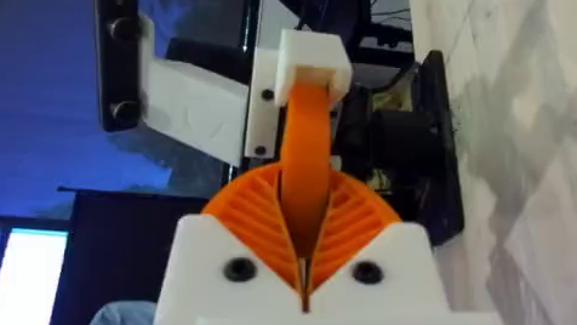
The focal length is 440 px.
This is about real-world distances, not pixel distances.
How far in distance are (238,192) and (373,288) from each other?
0.066 meters

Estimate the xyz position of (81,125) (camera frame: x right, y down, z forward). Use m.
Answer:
(-1.103, -0.198, 2.373)

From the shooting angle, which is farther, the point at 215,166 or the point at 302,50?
the point at 215,166

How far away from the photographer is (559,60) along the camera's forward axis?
283 millimetres

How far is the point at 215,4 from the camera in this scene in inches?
92.21

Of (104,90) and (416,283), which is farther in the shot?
(104,90)

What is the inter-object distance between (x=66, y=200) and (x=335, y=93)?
239.7 cm

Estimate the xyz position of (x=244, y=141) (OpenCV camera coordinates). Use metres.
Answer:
(-0.030, -0.015, 0.303)

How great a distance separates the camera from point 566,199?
0.268 m

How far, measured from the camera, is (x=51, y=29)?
2.442 meters

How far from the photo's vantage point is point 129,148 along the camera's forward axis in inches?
93.26

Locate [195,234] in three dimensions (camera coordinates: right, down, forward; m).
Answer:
(-0.032, 0.025, 0.154)

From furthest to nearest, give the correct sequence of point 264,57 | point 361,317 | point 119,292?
point 119,292 > point 264,57 > point 361,317

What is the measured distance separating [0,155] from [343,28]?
217.6 cm

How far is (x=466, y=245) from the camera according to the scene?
0.389m

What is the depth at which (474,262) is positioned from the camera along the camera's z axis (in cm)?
37.2

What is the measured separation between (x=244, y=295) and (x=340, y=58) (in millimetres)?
141

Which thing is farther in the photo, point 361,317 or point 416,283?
point 416,283

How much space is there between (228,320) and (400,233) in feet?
0.235

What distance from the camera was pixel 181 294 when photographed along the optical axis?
0.132 meters

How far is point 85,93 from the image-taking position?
2.400 meters

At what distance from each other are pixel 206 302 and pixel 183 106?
213mm

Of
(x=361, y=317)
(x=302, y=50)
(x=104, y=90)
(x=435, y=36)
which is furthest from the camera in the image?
(x=435, y=36)
